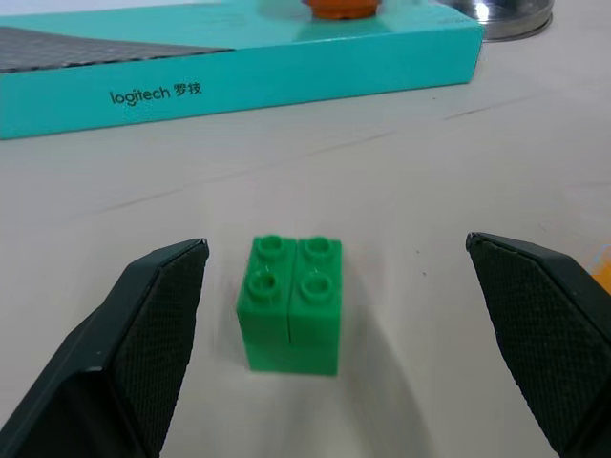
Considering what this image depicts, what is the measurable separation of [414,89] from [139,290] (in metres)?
0.295

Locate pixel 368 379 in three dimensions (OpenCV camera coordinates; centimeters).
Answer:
(2.2, 5.3, 13.2)

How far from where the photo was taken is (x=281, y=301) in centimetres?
11.6

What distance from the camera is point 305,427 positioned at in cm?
12.0

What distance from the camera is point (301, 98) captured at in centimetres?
29.1

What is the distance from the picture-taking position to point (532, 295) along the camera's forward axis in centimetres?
7.4

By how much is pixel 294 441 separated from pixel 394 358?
4.6 centimetres

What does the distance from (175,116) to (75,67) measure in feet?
0.221

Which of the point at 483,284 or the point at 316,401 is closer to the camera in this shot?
the point at 483,284

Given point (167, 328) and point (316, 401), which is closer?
point (167, 328)

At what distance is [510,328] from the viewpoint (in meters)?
0.081

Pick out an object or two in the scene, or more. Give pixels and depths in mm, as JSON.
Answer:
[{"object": "green cube", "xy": [291, 302], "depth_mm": 115}]

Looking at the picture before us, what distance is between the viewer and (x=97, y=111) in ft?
0.856

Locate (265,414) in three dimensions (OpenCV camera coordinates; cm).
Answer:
(-1.3, 6.1, 12.3)

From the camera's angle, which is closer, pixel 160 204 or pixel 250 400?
pixel 250 400

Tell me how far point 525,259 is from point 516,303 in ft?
0.033

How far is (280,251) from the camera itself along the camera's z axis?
126mm

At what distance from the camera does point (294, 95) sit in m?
0.288
